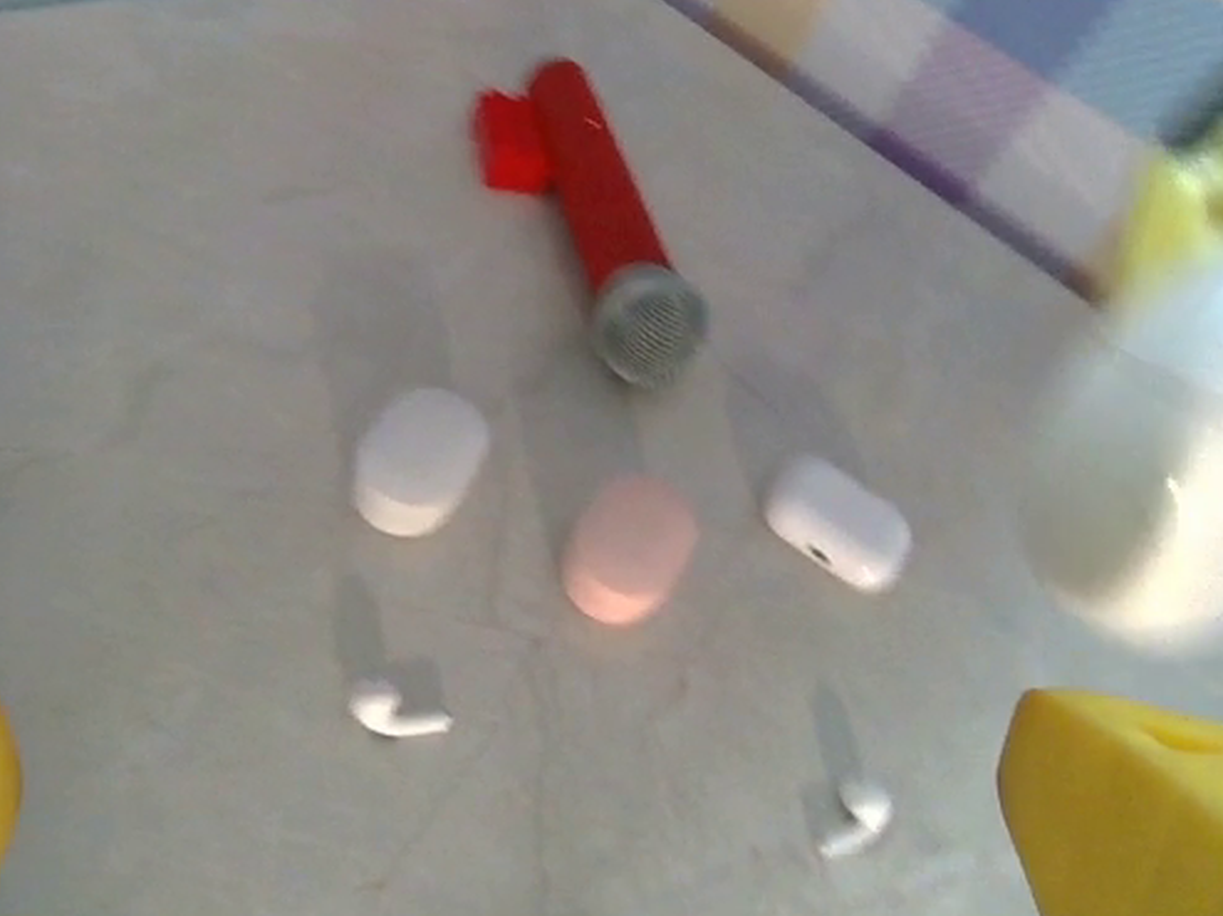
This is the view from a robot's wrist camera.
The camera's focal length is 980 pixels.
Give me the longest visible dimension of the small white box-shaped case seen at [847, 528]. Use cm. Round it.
6 cm
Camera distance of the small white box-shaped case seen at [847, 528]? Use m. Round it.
0.39 m
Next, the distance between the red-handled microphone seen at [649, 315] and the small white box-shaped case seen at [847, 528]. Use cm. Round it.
12 cm
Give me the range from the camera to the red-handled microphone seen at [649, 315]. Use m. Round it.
0.42 m
